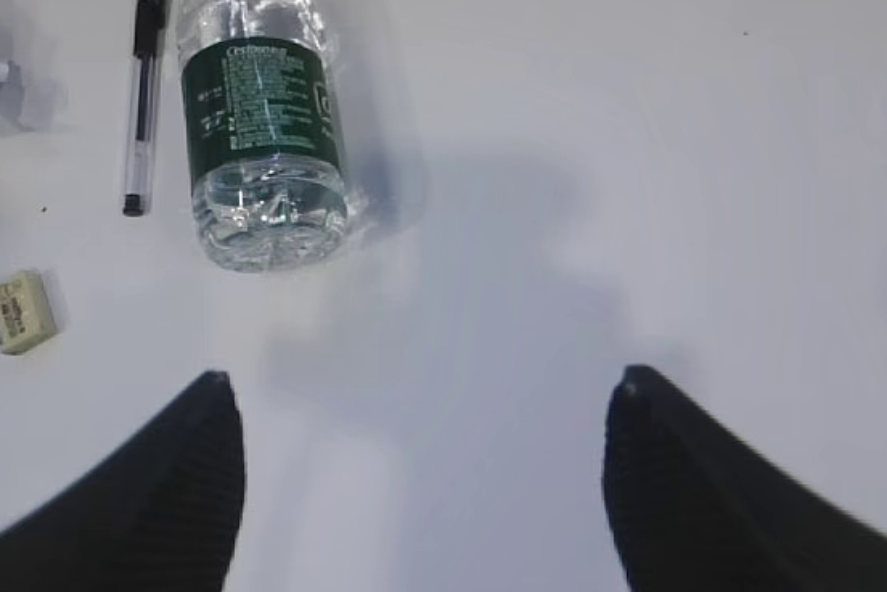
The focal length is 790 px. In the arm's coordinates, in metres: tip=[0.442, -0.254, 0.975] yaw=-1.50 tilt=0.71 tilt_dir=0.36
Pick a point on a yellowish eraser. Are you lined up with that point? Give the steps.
Yellowish eraser: pixel (16, 303)
Where the gripper would land if lowered vertically: (528, 409)
Offset right in the image ≈ -0.225 m
Offset up in the image ≈ 0.049 m
Image right, in the arm's axes = (cos(yaw), sin(yaw)) = (cos(-1.50), sin(-1.50)) = (0.071, -0.997)
Image up, in the arm's axes = (-sin(yaw), cos(yaw)) = (0.997, 0.071)
Move = offset right · image right + offset up · image up = -0.225 · (0.071, -0.997) + 0.049 · (0.997, 0.071) = (0.033, 0.228) m
Goal = tip + move = (0.442, -0.254) + (0.033, 0.228) = (0.475, -0.026) m
Length of the move = √(0.033² + 0.228²) = 0.230 m
Lined up (within 0.02 m)? 0.230 ≥ 0.02, so no
